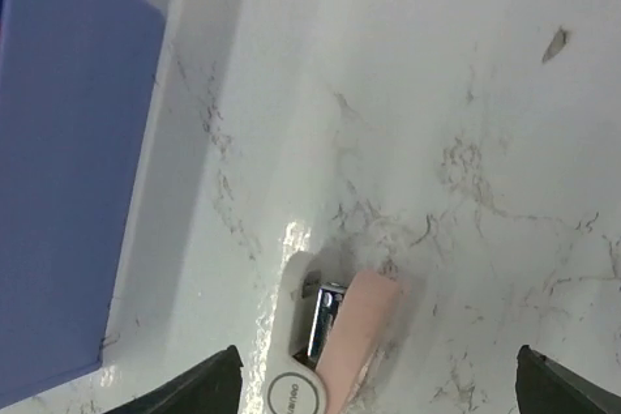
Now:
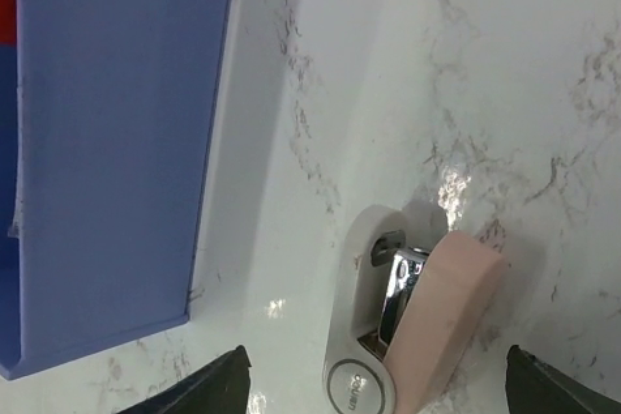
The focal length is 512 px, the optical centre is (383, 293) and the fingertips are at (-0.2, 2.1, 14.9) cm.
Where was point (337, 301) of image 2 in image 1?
[275, 326]
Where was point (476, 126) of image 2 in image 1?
[372, 192]
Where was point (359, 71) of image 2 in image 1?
[276, 149]
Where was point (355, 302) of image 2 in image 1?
[291, 326]
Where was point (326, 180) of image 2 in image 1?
[248, 233]
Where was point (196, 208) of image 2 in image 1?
[114, 261]
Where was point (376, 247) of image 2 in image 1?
[304, 283]
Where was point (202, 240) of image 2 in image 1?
[119, 290]
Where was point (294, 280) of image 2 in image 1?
[218, 319]
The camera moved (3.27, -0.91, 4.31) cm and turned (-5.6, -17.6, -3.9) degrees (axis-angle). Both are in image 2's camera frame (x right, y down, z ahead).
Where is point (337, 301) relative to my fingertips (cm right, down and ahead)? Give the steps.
Match in image 1: (275, 326)
Lens distortion: small
Without the rotation = (275, 326) rotated by (5.6, 17.6, 3.9) degrees = (434, 273)
Disparity in x = 434 - 337 = 97 px
Pixels from centre = 434 - 383 = 51 px
Depth = (focal length * move right - pixels from centre * move ahead) / disparity = (512 * 3.27 - 51 * 4.31) / 97 = (1674.24 - 219.81) / 97 = 1454.43 / 97 = 15.0 cm
Right of the camera = (x - centre x) * depth / focal length = (337 - 383) * 15.0 / 512 = -1.3 cm
Down from the camera = (y - centre y) * depth / focal length = (301 - 293) * 15.0 / 512 = 0.2 cm
From the fingertips = (right, down, depth) - fingertips = (-1.3, 0.2, 15.0) - (-0.2, 2.1, 14.9) = (-1.1, -1.9, 0.1) cm
Is that point where the fingertips would close? maybe
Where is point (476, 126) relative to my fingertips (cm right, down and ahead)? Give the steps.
Match in image 1: (372, 192)
Lens distortion: small
Without the rotation = (372, 192) rotated by (5.6, 17.6, 3.9) degrees = (545, 138)
Disparity in x = 545 - 476 = 69 px
Pixels from centre = 545 - 383 = 162 px
Depth = (focal length * move right - pixels from centre * move ahead) / disparity = (512 * 3.27 - 162 * 4.31) / 69 = (1674.24 - 698.22) / 69 = 976.02 / 69 = 14.1 cm
Right of the camera = (x - centre x) * depth / focal length = (476 - 383) * 14.1 / 512 = 2.6 cm
Down from the camera = (y - centre y) * depth / focal length = (126 - 293) * 14.1 / 512 = -4.6 cm
From the fingertips = (right, down, depth) - fingertips = (2.6, -4.6, 14.1) - (-0.2, 2.1, 14.9) = (2.8, -6.7, -0.8) cm
Is that point where the fingertips would close? no
